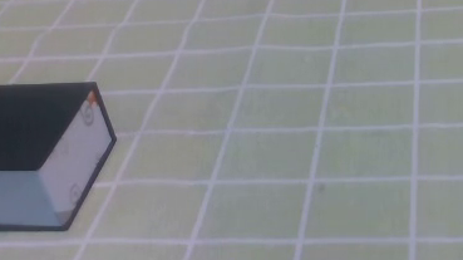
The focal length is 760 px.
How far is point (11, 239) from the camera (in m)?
0.36
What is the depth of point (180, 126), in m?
0.42
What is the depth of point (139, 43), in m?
0.50
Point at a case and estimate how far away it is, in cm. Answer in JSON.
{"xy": [21, 127], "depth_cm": 35.9}
